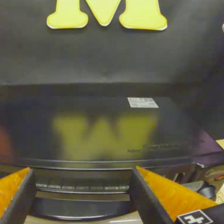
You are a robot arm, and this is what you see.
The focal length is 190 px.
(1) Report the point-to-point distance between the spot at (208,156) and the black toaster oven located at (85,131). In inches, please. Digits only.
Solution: 5.8
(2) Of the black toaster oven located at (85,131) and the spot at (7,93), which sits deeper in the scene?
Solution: spot at (7,93)
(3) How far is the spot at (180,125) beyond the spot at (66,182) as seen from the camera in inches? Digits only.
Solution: 3.4
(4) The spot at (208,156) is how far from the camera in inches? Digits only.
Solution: 7.4
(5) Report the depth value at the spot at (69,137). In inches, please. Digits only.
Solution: 8.5
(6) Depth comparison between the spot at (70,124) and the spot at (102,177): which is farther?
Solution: spot at (70,124)
